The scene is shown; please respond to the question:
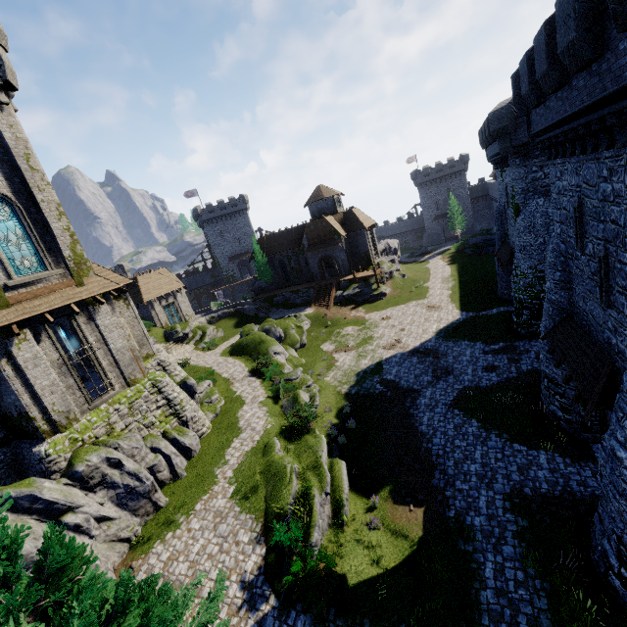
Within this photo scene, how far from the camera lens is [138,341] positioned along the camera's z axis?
74.3 feet

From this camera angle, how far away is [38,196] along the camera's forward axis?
15508 millimetres

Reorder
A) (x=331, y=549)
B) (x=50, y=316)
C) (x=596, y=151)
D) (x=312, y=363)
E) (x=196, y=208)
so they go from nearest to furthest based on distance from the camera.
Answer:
(x=596, y=151) < (x=331, y=549) < (x=50, y=316) < (x=312, y=363) < (x=196, y=208)

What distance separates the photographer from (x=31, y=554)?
1127 centimetres

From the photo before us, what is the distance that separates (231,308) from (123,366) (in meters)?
32.5

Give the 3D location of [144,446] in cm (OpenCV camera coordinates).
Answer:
(-916, 719, 1698)

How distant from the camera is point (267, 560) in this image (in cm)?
1220

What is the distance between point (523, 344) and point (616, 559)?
56.0ft

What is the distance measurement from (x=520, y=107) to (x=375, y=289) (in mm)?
30171

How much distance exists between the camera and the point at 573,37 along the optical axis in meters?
7.39

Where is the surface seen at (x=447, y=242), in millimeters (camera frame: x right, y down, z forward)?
(30606, -16256, 71750)

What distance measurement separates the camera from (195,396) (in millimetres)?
21750

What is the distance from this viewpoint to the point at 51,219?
15.8 m

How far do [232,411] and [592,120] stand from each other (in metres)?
23.1

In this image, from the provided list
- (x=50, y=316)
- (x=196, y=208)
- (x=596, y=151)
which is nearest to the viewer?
(x=596, y=151)

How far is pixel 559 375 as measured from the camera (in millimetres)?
15695

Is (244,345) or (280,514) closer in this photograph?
(280,514)

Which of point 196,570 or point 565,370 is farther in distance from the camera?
point 565,370

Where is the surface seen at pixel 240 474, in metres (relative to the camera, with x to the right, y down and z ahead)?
(-3.85, 8.50, 16.53)

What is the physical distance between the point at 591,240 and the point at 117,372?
23015 millimetres

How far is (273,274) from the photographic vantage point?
183 feet

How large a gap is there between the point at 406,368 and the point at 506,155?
1743cm

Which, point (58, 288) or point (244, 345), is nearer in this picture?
point (58, 288)
